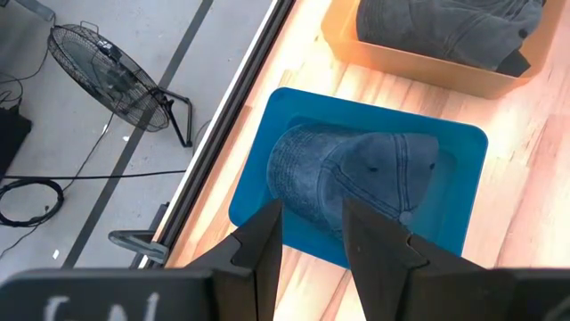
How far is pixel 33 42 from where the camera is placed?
2032mm

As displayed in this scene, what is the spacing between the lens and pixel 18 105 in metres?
1.888

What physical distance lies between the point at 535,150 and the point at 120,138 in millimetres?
1785

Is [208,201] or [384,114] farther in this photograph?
[208,201]

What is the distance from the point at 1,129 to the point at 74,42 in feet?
3.602

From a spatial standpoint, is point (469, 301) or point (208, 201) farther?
point (208, 201)

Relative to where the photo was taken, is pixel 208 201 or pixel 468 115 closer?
pixel 468 115

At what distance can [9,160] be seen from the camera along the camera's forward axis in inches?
69.71

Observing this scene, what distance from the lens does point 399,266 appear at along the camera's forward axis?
6.1cm

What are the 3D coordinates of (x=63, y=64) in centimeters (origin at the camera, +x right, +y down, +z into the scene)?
(-96.3, -42.4, 122.6)

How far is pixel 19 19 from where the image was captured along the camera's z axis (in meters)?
2.139

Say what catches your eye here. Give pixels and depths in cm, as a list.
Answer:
- cap (355,174): 29.1 cm

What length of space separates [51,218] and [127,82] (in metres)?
0.993

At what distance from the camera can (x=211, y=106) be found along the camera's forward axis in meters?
1.497

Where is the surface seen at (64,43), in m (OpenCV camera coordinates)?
(-0.875, -0.470, 1.118)

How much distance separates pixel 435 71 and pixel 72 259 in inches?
73.55

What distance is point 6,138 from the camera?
68.30 inches

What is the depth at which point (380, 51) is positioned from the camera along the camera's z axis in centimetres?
37.0
